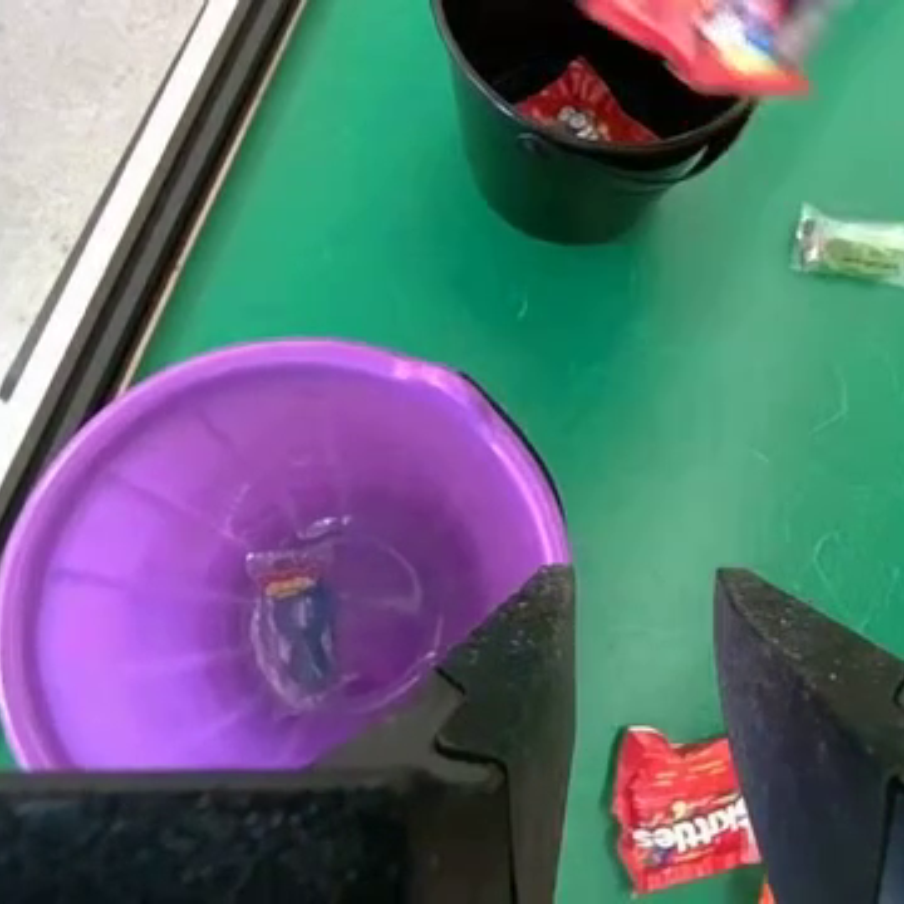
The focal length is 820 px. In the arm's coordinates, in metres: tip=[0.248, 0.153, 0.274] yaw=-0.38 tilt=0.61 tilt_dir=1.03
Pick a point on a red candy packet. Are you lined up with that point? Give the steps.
Red candy packet: pixel (686, 839)
Where the gripper would land, going straight down: (533, 647)
Offset right in the image: about 0.069 m
Offset up in the image: about -0.084 m
Image right, in the arm's axes = (cos(yaw), sin(yaw)) = (cos(-0.38), sin(-0.38)) = (0.929, -0.371)
Image up, in the arm's axes = (-sin(yaw), cos(yaw)) = (0.371, 0.929)
Move = offset right * image right + offset up * image up = 0.069 * (0.929, -0.371) + (-0.084) * (0.371, 0.929) = (0.033, -0.104) m
New position = tip + move = (0.248, 0.153) + (0.033, -0.104) = (0.281, 0.049) m
Length of the move = sqrt(0.033^2 + (-0.104)^2) = 0.109 m
Lined up (within 0.02 m)? 0.109 >= 0.02, so no
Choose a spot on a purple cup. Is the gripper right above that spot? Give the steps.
Purple cup: pixel (285, 438)
Where the gripper would land, going straight down: (533, 647)
Offset right in the image: about -0.098 m
Offset up in the image: about 0.074 m
Image right, in the arm's axes = (cos(yaw), sin(yaw)) = (cos(-0.38), sin(-0.38)) = (0.929, -0.371)
Image up, in the arm's axes = (-sin(yaw), cos(yaw)) = (0.371, 0.929)
Move = offset right * image right + offset up * image up = -0.098 * (0.929, -0.371) + 0.074 * (0.371, 0.929) = (-0.064, 0.105) m
New position = tip + move = (0.248, 0.153) + (-0.064, 0.105) = (0.184, 0.258) m
Length of the move = sqrt((-0.064)^2 + 0.105^2) = 0.123 m
Lined up (within 0.02 m)? 0.123 >= 0.02, so no
